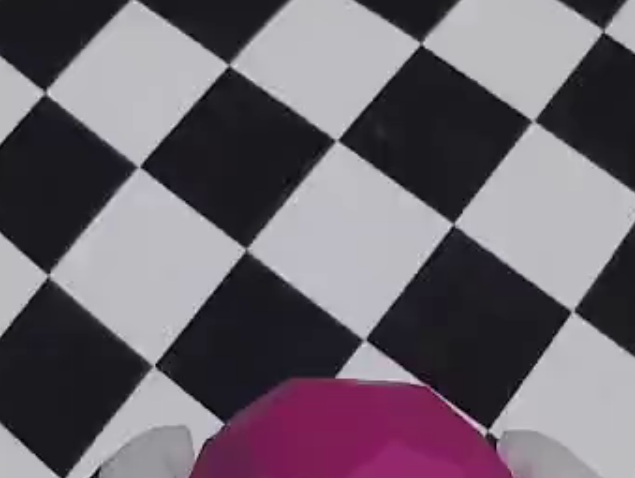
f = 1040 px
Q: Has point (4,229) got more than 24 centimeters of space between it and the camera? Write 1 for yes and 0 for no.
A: 0
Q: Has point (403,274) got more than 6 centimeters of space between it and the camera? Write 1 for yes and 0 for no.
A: 1
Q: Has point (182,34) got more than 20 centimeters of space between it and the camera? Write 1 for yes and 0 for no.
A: 0
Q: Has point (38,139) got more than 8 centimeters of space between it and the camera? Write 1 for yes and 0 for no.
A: 1
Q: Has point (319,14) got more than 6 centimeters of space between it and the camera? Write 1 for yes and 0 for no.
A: 1
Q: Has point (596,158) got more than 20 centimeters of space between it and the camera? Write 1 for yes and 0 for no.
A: 0
